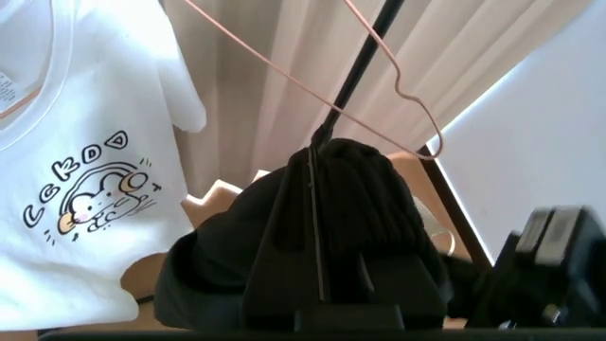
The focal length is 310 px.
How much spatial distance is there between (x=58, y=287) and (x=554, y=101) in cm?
146.1

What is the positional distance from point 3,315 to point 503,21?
4.062ft

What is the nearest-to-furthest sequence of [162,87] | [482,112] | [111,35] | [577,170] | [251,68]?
[111,35] → [162,87] → [251,68] → [577,170] → [482,112]

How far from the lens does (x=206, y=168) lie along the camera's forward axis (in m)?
1.13

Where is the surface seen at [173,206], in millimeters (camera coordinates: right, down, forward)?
(-305, 81, 711)

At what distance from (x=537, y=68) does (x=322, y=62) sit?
85.7 centimetres

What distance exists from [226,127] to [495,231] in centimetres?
119.0

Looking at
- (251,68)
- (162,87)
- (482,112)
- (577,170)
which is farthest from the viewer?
(482,112)

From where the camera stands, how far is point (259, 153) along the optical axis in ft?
3.79

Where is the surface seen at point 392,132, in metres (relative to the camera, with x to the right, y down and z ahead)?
(0.390, -0.179, 1.381)

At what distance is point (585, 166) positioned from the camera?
1.02m

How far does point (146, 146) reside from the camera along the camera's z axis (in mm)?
529

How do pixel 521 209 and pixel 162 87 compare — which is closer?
pixel 162 87

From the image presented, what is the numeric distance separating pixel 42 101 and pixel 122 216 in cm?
33.4

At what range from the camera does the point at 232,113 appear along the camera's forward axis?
91.1 cm

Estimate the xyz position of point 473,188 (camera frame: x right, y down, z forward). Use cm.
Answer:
(76.7, 7.2, 140.5)

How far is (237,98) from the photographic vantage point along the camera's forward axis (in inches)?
33.75

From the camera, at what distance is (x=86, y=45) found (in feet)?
1.16

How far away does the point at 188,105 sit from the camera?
0.60m

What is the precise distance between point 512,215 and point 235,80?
1.19 meters

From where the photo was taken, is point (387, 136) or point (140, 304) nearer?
point (140, 304)

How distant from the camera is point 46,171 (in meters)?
0.38

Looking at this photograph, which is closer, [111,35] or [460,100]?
[111,35]
